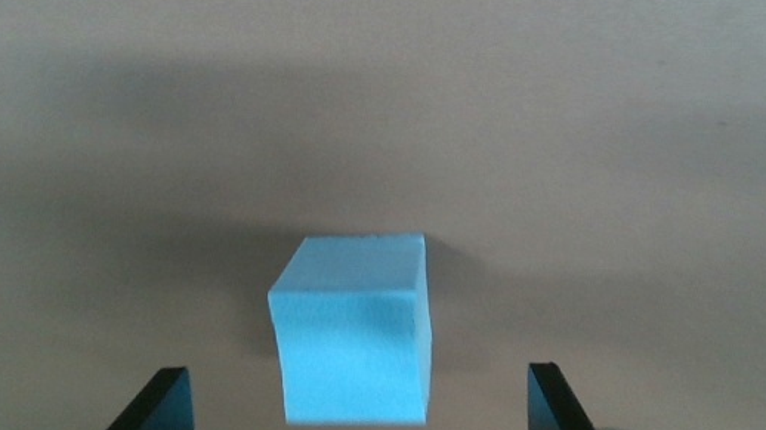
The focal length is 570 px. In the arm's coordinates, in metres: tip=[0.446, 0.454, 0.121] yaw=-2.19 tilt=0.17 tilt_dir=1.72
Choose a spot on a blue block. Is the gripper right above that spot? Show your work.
Blue block: at (351, 315)
Spot straight below the gripper: (384, 299)
Error right in the image: about -0.012 m
Error up in the image: about -0.006 m
Image right, in the arm's axes = (cos(yaw), sin(yaw)) = (cos(-2.19), sin(-2.19)) = (-0.580, -0.814)
Image up, in the arm's axes = (-sin(yaw), cos(yaw)) = (0.814, -0.580)
Move = error right * image right + error up * image up = -0.012 * (-0.580, -0.814) + (-0.006) * (0.814, -0.580) = (0.002, 0.013) m
Target = tip + move = (0.446, 0.454) + (0.002, 0.013) = (0.448, 0.467) m
Length of the move = sqrt(0.002^2 + 0.013^2) = 0.013 m
Lined up (within 0.02 m)? 0.013 < 0.02, so yes
